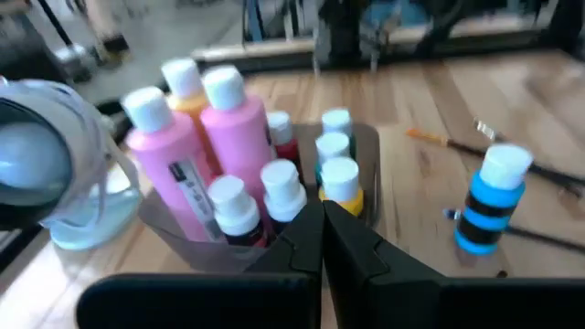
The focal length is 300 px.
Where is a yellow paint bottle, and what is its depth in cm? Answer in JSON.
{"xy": [342, 191], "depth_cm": 20.3}
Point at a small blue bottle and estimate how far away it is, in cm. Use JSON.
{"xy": [496, 188], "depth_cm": 20.7}
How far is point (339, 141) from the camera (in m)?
0.23
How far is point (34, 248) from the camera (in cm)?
33.8
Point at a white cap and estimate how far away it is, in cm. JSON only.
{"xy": [508, 159], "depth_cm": 19.6}
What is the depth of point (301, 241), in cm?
7.2
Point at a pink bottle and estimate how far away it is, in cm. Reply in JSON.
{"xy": [163, 142], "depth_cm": 20.7}
